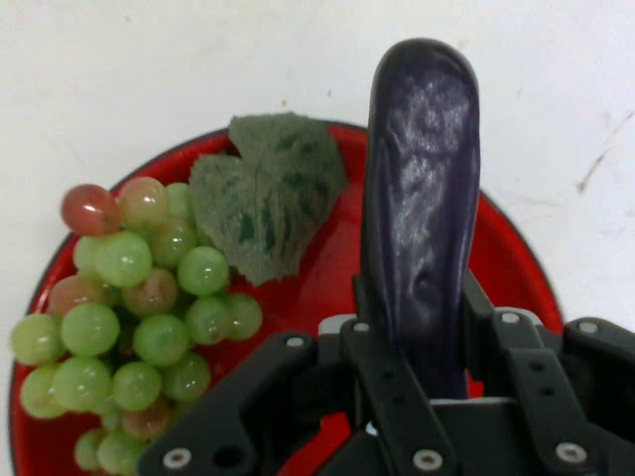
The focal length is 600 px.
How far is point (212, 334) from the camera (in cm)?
24.0
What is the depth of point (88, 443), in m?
0.252
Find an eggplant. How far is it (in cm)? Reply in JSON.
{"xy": [422, 173], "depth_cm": 16.7}
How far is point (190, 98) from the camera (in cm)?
32.4
